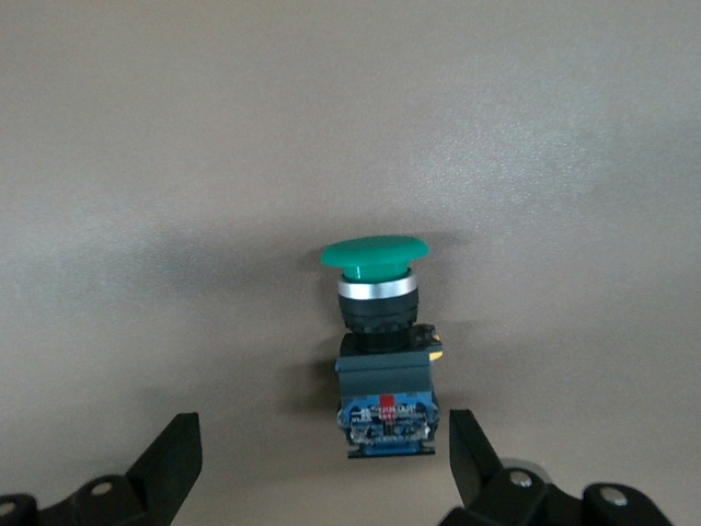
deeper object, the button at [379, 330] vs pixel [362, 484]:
Pixel [362, 484].
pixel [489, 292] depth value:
17.4 cm.
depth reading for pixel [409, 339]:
15.9 cm.
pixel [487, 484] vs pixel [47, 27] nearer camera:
Pixel [487, 484].
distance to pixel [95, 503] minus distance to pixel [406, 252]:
-5.0 cm.
